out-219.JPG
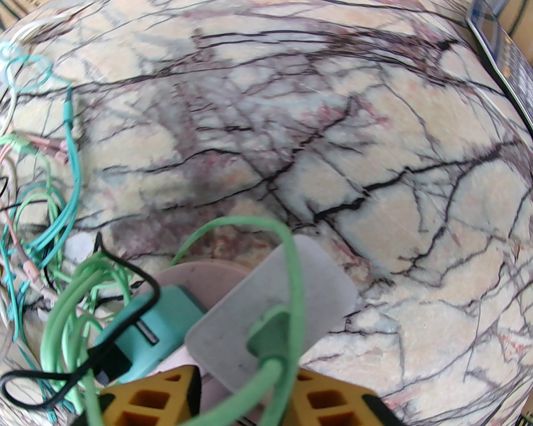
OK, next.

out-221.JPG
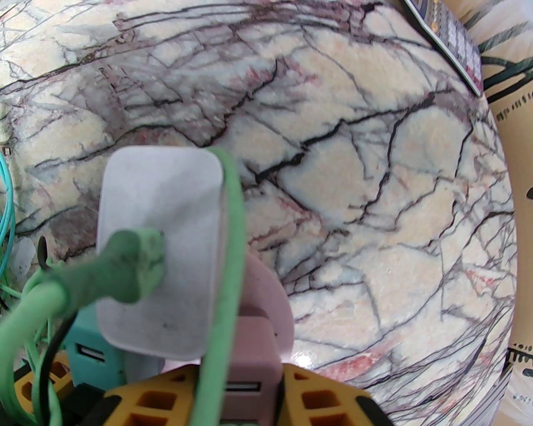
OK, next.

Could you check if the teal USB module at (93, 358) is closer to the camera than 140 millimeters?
yes
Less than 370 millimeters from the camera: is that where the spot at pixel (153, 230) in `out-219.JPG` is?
yes
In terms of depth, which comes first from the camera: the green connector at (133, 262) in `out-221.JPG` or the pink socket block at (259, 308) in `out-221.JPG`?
the green connector
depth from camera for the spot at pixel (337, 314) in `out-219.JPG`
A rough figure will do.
94 millimeters
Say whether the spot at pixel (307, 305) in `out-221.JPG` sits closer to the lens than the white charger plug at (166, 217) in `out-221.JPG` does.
no
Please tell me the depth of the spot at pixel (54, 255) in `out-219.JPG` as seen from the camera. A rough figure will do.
174 millimeters
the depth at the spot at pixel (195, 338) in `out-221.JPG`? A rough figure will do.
64 millimeters
